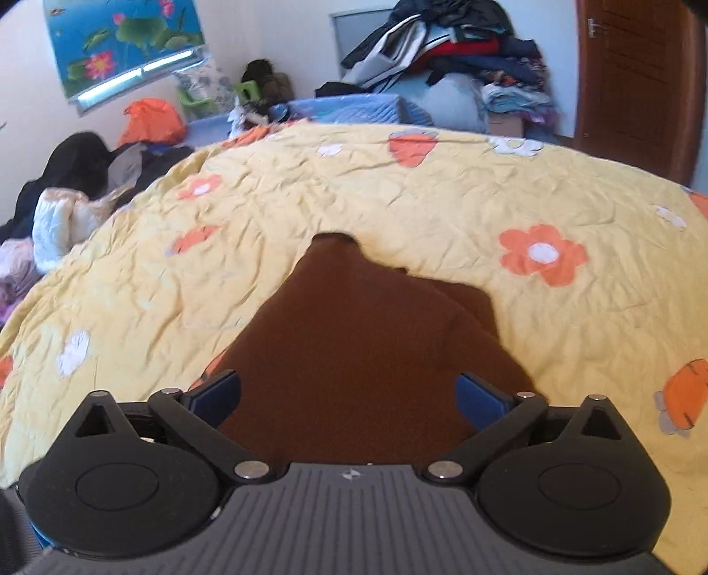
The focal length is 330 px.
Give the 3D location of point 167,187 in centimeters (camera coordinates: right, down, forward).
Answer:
(-39.3, -23.5, 60.1)

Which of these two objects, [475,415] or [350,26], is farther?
[350,26]

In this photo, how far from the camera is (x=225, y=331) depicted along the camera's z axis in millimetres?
298

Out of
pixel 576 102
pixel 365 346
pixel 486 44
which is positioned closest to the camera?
pixel 365 346

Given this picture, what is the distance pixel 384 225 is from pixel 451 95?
1.69 meters

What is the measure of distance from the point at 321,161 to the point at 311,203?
15.2cm

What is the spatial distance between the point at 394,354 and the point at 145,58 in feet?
9.17

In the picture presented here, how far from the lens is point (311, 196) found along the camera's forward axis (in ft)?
1.48

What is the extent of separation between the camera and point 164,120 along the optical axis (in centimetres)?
122.9

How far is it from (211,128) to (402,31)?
1.20 meters

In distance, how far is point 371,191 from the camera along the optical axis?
0.44m

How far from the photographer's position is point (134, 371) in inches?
10.94

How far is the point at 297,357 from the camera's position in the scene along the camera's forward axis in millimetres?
240

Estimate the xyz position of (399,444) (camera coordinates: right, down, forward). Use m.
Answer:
(0.031, 0.092, 0.190)

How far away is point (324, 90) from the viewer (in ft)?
5.96

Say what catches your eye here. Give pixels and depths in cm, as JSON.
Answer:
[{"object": "brown garment", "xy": [363, 336], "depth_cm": 24.6}, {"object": "bedcover", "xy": [398, 199], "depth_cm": 41.3}]

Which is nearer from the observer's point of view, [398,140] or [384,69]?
[398,140]

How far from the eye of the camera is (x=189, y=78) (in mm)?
1911
